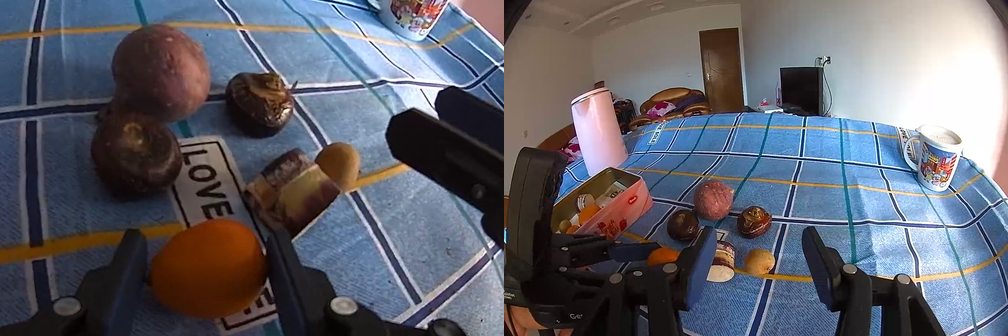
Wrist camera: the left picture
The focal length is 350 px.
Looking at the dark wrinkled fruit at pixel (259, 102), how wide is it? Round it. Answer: 4 cm
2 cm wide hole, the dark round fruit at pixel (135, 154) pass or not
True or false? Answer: false
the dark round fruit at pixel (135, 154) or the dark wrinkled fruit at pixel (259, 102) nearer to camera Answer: the dark round fruit
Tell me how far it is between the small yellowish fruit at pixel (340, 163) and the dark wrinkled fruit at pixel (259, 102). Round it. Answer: 5 cm
